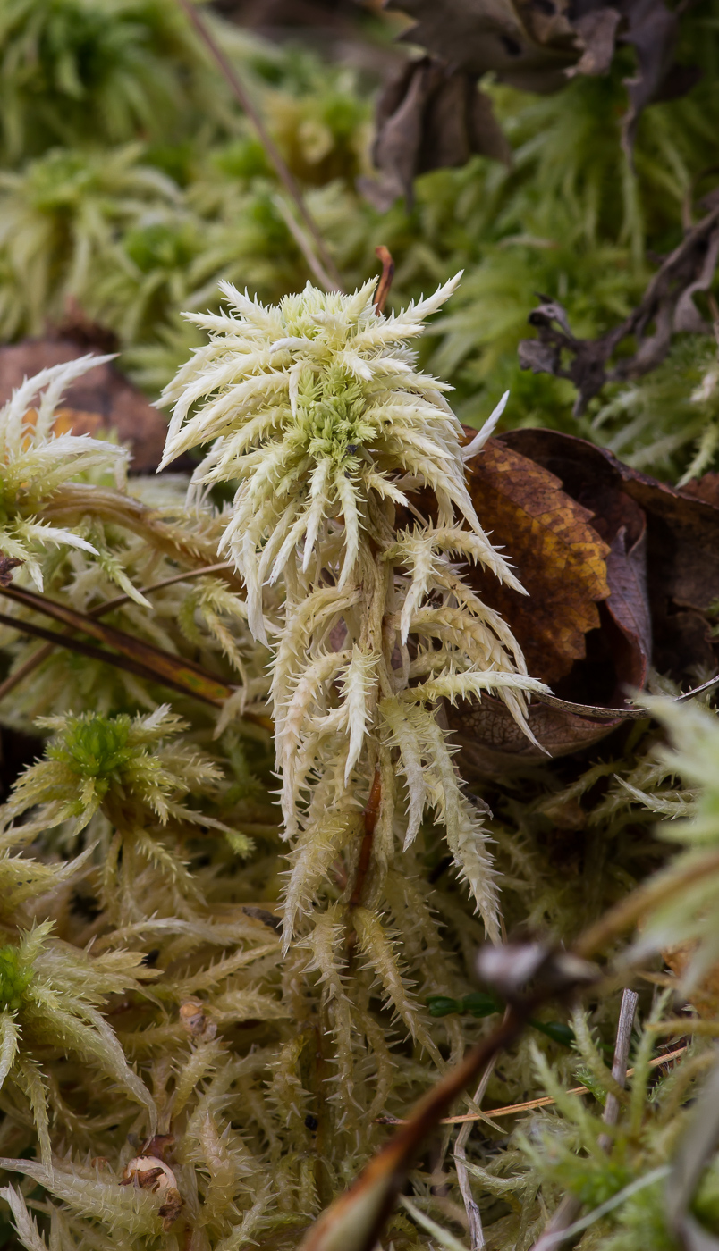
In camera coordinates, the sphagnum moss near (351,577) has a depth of 8.1 cm.
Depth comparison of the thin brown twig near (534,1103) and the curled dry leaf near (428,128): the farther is the curled dry leaf.
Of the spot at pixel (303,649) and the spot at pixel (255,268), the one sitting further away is the spot at pixel (255,268).
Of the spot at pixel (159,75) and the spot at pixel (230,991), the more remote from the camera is the spot at pixel (159,75).
